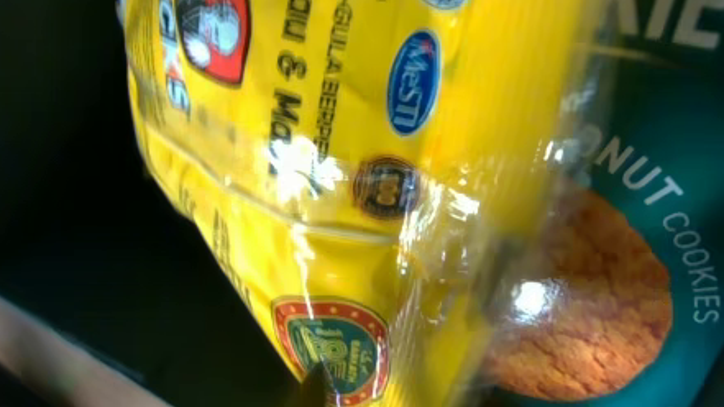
Seen from the camera, point (723, 10) lies at a depth of 6.6 centimetres.
The camera is separated from point (299, 87) by 8.2 centimetres.
A string stretched from point (299, 87) to point (222, 212) would measure 3.4 centimetres.
Between point (411, 122) and point (63, 299), the one closer to the camera is point (411, 122).
Point (130, 127) has a depth from the camera of 19.4 centimetres.
Point (222, 212) sits 10.3 centimetres from the camera.
The vector from point (63, 299) to point (411, 122) has a length of 12.8 centimetres.
The Euclidean distance from point (137, 32) to point (130, 127) measures 9.4 centimetres.
